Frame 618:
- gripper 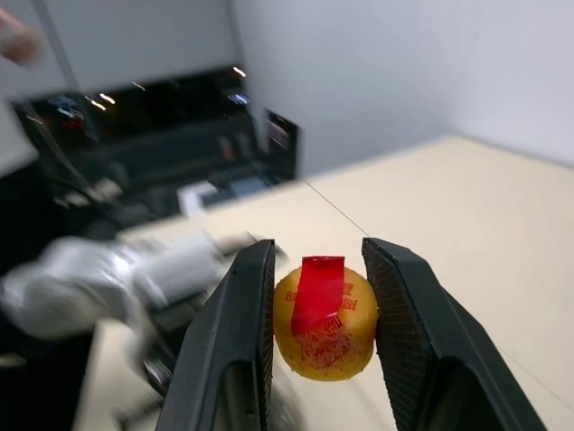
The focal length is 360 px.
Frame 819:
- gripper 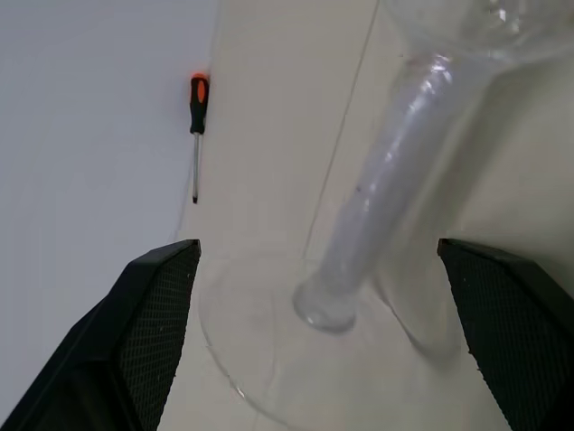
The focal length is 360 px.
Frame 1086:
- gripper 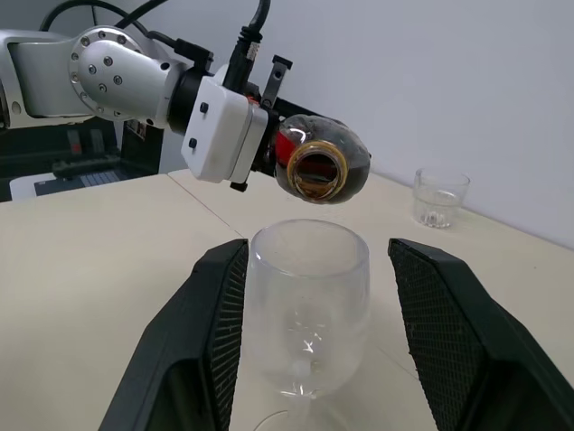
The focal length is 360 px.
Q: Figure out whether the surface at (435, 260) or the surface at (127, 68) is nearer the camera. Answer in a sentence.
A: Looking at the surface at (127, 68) and the surface at (435, 260), what sits nearer the lens is the surface at (435, 260).
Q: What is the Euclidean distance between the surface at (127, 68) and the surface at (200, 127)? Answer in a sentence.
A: Measured in 3D, the distance from the surface at (127, 68) to the surface at (200, 127) is 8 centimeters.
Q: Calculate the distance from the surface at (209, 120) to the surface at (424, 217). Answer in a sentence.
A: From the surface at (209, 120) to the surface at (424, 217) it is 51 centimeters.
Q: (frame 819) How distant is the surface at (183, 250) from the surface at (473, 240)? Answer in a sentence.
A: The Euclidean distance from the surface at (473, 240) to the surface at (183, 250) measures 8 centimeters.
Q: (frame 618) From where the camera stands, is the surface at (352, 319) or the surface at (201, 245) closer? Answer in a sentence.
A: From the camera's viewpoint, the closer of the surface at (352, 319) and the surface at (201, 245) is the surface at (352, 319).
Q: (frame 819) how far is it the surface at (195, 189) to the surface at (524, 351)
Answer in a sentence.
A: distance from the surface at (195, 189) to the surface at (524, 351) is roughly 54 centimeters
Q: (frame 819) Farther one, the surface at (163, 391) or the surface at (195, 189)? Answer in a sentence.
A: Of the surface at (163, 391) and the surface at (195, 189), the one with the larger depth is the surface at (195, 189).
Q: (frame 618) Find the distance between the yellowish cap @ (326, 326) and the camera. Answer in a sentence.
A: The camera is separated from the yellowish cap @ (326, 326) by 8 centimeters.
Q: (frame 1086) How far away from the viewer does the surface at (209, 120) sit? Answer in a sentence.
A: The distance from the camera to the surface at (209, 120) is 19 centimeters.
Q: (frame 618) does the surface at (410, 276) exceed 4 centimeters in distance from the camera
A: Yep
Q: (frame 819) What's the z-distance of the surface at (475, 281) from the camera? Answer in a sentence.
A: The scene depth at the surface at (475, 281) is 8 centimeters.
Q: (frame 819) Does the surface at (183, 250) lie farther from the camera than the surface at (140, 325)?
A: Yep
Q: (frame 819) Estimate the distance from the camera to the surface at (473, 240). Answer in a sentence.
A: The camera is separated from the surface at (473, 240) by 10 centimeters.
